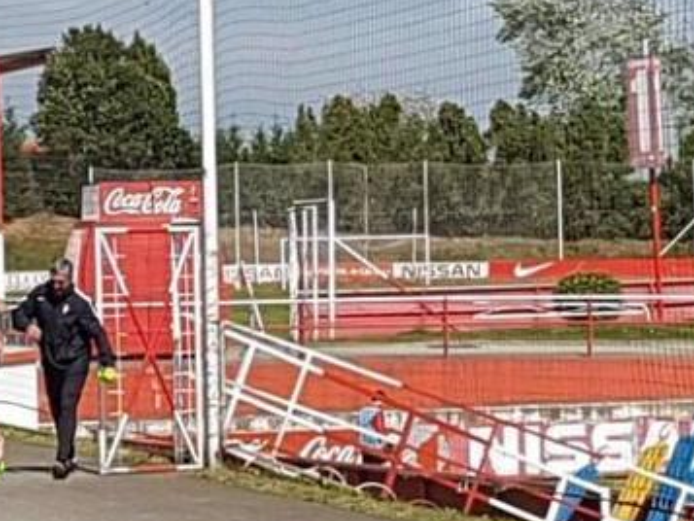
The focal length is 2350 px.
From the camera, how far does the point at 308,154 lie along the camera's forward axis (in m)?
21.6

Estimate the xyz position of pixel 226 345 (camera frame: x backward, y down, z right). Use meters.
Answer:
(-19.82, 0.71, -1.02)

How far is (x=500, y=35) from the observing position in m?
16.1

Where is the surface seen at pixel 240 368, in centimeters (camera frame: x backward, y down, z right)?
(-2001, 92, -91)

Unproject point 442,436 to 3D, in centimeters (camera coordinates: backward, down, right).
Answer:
(-1968, 147, 80)

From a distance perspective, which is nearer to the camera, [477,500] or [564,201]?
[477,500]

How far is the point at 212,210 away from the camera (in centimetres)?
1942

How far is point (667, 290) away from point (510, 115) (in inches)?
181

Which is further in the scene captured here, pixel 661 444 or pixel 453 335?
pixel 453 335

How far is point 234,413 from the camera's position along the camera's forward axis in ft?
65.7

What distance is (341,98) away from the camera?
19430 mm

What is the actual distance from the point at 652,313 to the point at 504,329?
7.51m

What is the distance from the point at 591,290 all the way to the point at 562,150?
706 cm

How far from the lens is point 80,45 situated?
23.8m

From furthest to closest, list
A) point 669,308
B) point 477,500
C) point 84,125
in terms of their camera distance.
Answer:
1. point 84,125
2. point 669,308
3. point 477,500

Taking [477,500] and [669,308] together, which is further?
[669,308]

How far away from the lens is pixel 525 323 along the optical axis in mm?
29045

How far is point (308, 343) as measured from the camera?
964 inches

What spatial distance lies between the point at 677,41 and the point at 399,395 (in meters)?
8.43

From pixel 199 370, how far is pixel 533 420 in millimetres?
8384

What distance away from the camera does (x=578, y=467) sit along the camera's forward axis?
70.6 ft

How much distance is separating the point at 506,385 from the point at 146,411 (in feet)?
26.8

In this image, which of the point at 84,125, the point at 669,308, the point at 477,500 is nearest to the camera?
the point at 477,500
